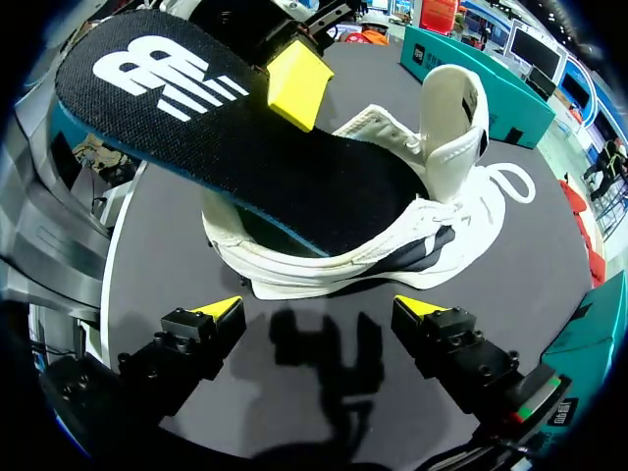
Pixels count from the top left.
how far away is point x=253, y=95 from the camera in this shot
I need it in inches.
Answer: 2.5 inches from the camera.
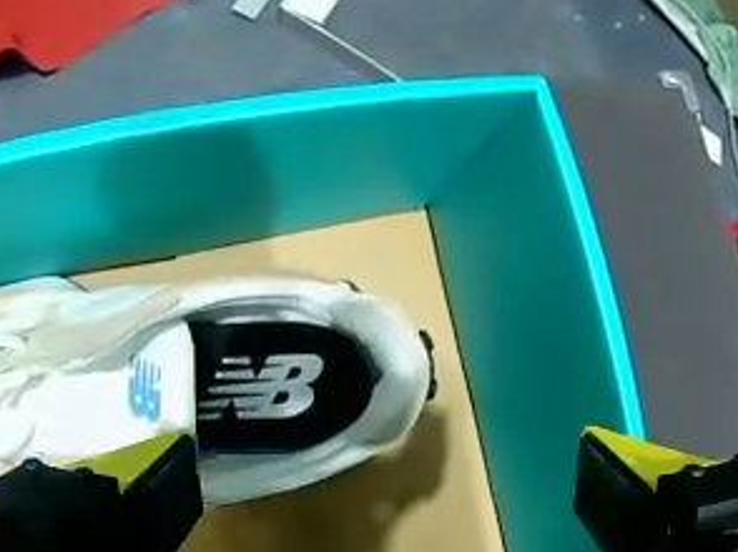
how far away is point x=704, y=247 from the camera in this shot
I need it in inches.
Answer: 14.4 inches from the camera.
